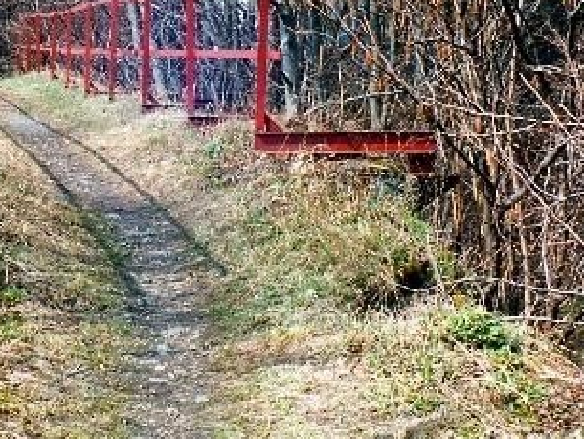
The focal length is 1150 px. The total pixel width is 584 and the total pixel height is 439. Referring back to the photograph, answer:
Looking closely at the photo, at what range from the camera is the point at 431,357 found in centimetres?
577

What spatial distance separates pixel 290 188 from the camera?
29.2ft

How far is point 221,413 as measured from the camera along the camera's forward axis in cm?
564

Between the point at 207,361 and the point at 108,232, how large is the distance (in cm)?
320

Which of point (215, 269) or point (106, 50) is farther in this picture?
point (106, 50)

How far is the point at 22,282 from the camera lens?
24.1 ft

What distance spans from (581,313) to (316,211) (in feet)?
7.11

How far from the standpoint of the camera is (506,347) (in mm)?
5915

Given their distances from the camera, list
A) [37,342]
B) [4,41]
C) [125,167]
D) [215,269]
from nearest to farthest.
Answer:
[37,342], [215,269], [125,167], [4,41]

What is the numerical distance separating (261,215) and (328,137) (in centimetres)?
93

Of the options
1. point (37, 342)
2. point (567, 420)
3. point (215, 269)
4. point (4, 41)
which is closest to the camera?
point (567, 420)

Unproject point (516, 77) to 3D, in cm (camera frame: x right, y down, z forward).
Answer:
(126, -81, 669)

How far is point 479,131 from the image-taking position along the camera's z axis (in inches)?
257

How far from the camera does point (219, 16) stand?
13.6 metres

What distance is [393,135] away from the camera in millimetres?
8086

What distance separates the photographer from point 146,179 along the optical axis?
37.1ft

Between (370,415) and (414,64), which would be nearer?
(370,415)

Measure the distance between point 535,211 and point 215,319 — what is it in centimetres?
206

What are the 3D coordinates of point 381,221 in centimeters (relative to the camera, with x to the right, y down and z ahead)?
(58, 1, 773)

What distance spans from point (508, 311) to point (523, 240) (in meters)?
0.51

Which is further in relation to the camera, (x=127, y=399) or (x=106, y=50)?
(x=106, y=50)

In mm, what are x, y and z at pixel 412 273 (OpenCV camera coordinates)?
(709, 313, 7071)

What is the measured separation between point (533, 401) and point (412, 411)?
0.52 metres
